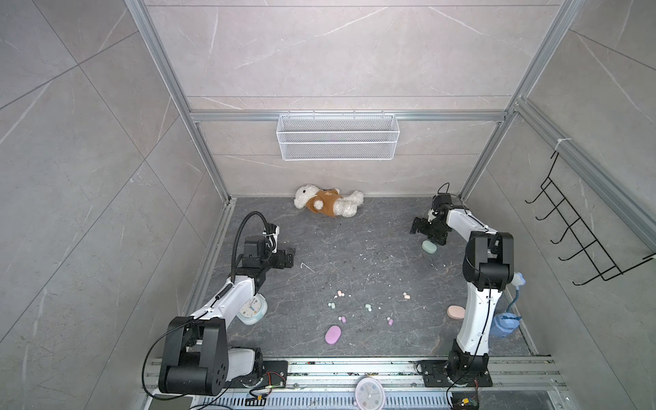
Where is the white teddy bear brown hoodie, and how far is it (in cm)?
(329, 201), 109.2 cm
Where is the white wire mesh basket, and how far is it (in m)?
(338, 140), 0.959 m
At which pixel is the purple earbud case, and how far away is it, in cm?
(333, 333), 80.8 cm
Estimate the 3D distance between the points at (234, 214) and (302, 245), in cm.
38.1
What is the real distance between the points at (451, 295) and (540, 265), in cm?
29.4
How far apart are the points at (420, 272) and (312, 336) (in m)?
0.470
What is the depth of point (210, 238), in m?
1.140
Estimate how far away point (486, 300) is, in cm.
60.5
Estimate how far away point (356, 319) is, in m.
0.859
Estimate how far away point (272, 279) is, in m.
0.954
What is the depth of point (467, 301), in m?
0.653
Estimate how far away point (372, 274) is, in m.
0.968
